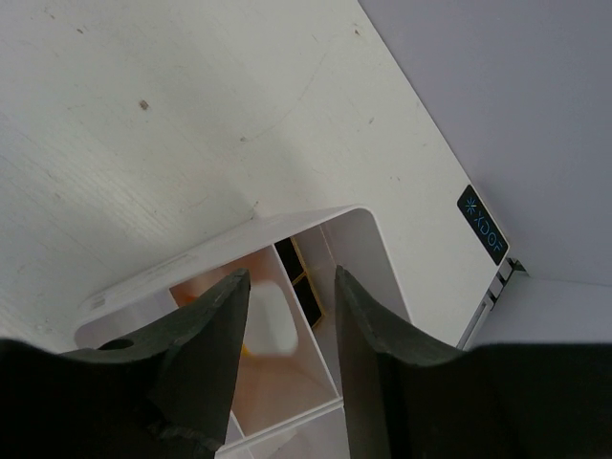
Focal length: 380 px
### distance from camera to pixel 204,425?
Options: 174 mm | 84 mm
84 mm

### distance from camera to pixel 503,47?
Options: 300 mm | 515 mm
300 mm

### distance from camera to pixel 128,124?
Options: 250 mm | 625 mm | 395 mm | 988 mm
250 mm

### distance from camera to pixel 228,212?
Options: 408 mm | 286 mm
286 mm

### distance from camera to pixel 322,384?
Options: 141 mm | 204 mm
204 mm

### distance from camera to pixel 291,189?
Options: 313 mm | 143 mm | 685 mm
313 mm

